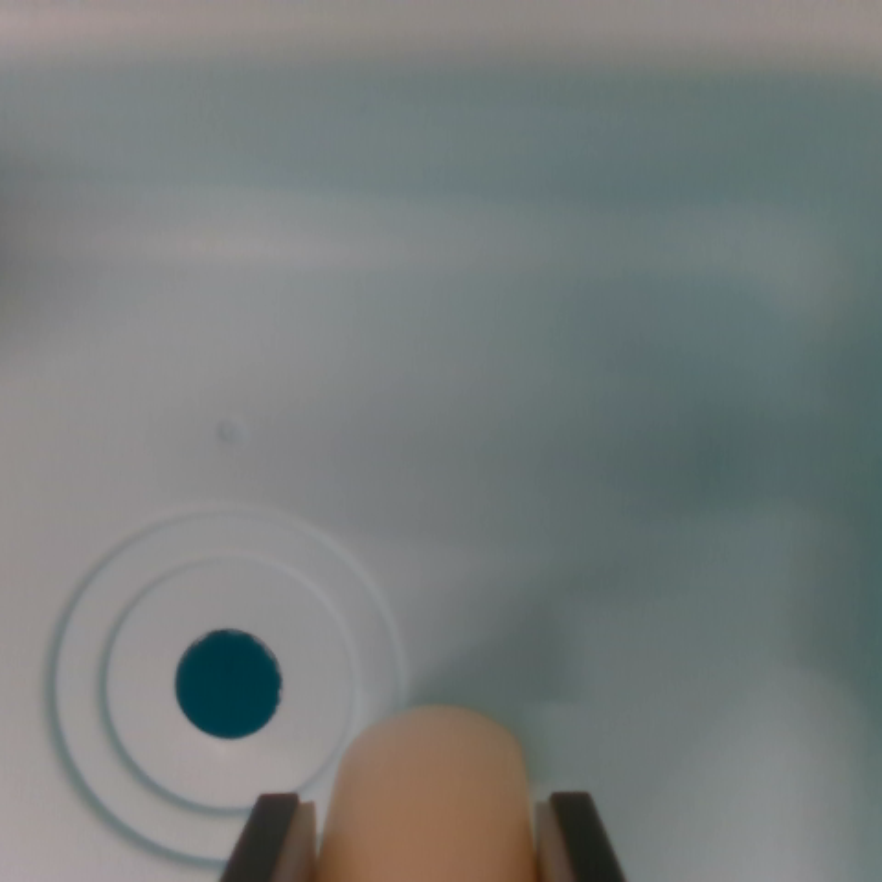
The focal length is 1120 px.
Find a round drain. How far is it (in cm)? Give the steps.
Location: (228, 651)
Edges: (71, 759), (370, 590)
Apparent size = √((370 - 71)² + (759 - 590)²) = 343 px
Physical size ≈ 5.8 cm
Distance from the camera = focal length · physical size / apparent size = 1120 · 5.8 / 343 = 18.9 cm
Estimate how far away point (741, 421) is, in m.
0.183
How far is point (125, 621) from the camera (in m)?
0.189
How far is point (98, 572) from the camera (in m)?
0.189
